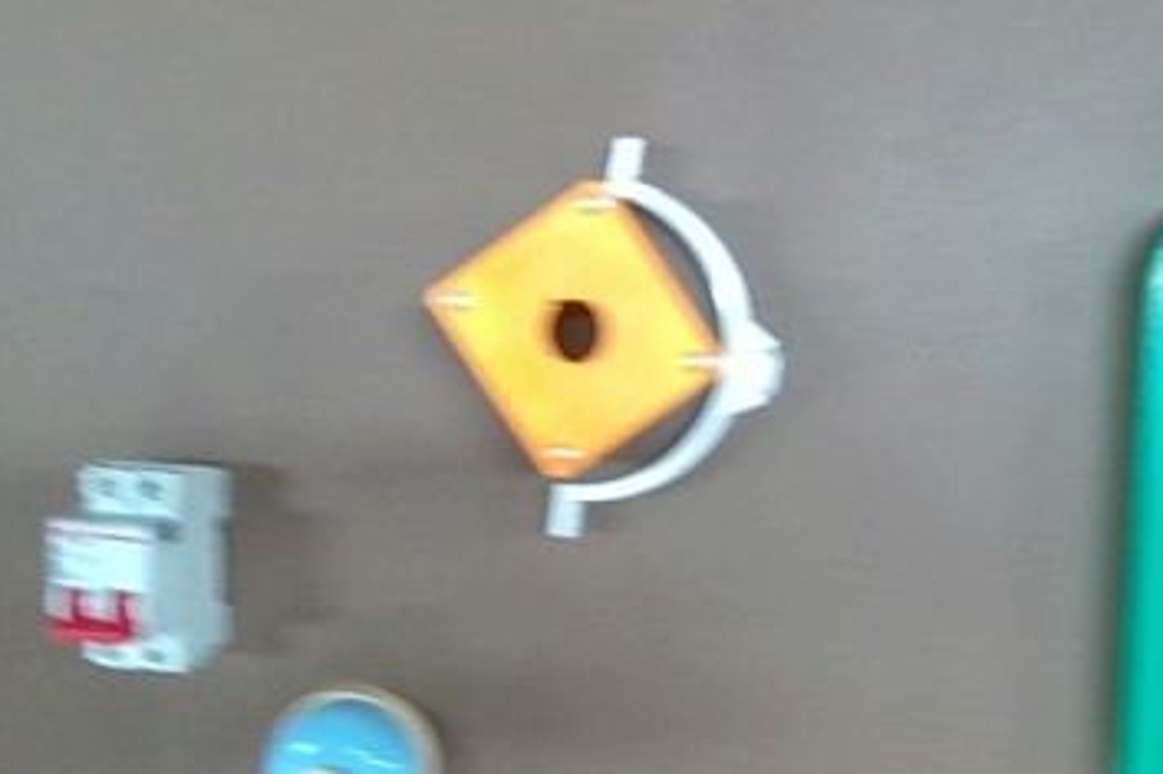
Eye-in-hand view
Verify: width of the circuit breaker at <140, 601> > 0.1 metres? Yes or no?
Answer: no
